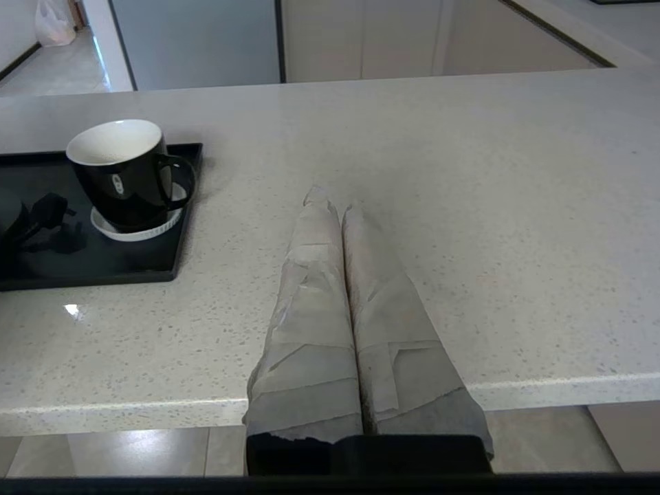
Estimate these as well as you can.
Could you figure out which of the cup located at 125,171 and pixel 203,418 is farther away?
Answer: the cup located at 125,171
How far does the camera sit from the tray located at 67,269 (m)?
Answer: ~0.402m
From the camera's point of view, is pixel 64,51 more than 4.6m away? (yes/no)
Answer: no
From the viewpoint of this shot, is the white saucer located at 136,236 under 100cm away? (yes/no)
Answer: yes
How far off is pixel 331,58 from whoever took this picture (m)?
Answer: ~1.769m
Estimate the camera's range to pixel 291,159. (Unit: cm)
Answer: ~54.3cm
